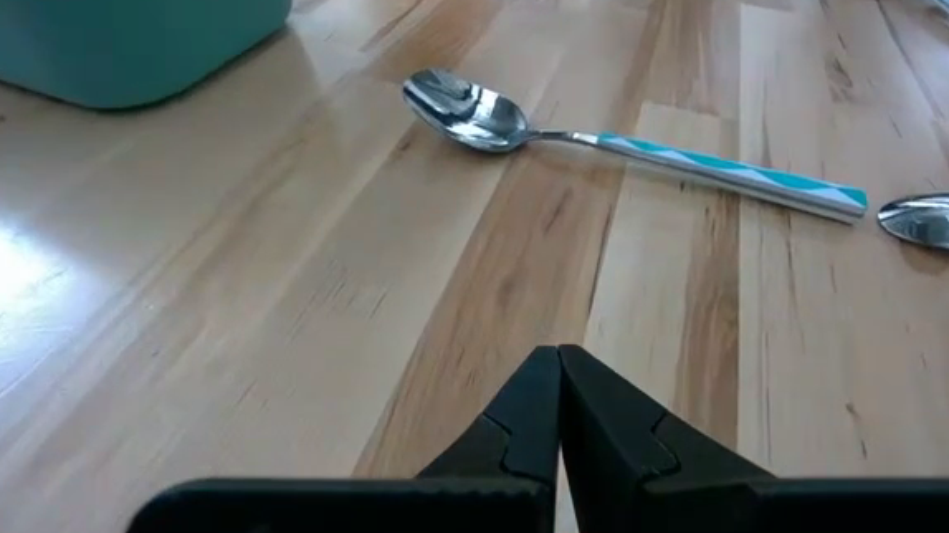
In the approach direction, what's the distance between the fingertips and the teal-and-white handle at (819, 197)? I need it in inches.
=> Along the gripper's pointing direction, the teal-and-white handle at (819, 197) lies ahead of the fingertips by 4 inches.
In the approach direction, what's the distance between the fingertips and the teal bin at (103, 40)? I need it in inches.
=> Along the gripper's pointing direction, the teal bin at (103, 40) lies ahead of the fingertips by 4 inches.
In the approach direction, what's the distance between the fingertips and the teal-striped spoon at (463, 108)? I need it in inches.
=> Along the gripper's pointing direction, the teal-striped spoon at (463, 108) lies ahead of the fingertips by 5 inches.
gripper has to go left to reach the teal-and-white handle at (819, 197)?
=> no
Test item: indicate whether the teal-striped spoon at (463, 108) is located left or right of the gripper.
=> The side of the gripper that the teal-striped spoon at (463, 108) is on is the left.
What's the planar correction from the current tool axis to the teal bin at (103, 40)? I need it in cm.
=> In the end effector's frame, pointing the fingers straight at the teal bin at (103, 40) calls for a shift of 15 centimeters left and 7 centimeters up.
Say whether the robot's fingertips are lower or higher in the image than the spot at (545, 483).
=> In the image, the robot's fingertips appear higher than the spot at (545, 483).
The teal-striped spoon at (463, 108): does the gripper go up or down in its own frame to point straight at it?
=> For pointing at the teal-striped spoon at (463, 108), the required vertical shift in the gripper frame is up.
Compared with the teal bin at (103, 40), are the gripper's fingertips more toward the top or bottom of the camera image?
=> The gripper's fingertips are closer to the bottom edge than the teal bin at (103, 40).
